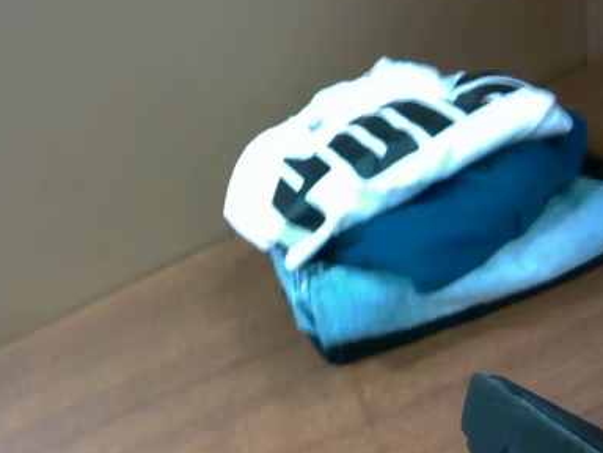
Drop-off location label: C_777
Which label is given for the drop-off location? The drop-off location label is C_777.
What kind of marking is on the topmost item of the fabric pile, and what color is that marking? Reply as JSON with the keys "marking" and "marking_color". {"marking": "large bold printed lettering or shapes", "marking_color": "black"}
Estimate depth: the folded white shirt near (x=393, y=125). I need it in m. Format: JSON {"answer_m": 0.376}
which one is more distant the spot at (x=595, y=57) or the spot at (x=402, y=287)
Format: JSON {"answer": "spot at (x=595, y=57)"}
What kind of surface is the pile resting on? A brown, wood-look surface
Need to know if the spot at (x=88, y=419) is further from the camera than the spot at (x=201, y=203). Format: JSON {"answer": false}
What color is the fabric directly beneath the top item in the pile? Dark blue
